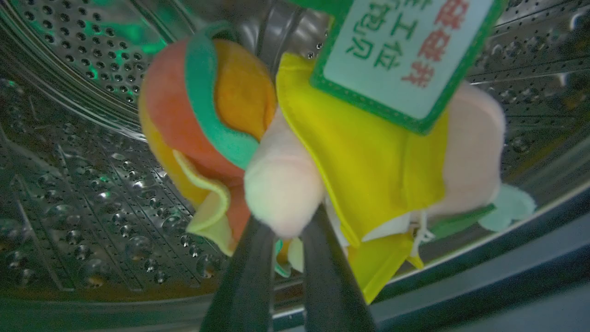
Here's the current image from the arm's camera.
Prompt: The surface at (413, 314) from the surface at (484, 313), distance?
A) 3.8 centimeters B) 1.9 centimeters
Response: A

Prompt: how far between the surface at (467, 255) and the surface at (504, 267)
A) 3.7 centimeters B) 1.8 centimeters
Response: B

Prompt: Which is the more distant of the surface at (186, 280) and the surface at (467, 255)?
A) the surface at (467, 255) B) the surface at (186, 280)
Response: B

Prompt: How much more remote from the camera is the surface at (413, 314) than the surface at (484, 313) in centimeters?
Response: 2.1 centimeters

Prompt: Estimate the extra distance from the camera to the surface at (181, 303) compared with the surface at (504, 267).
A) 2.1 centimeters B) 3.5 centimeters C) 5.9 centimeters
Response: B

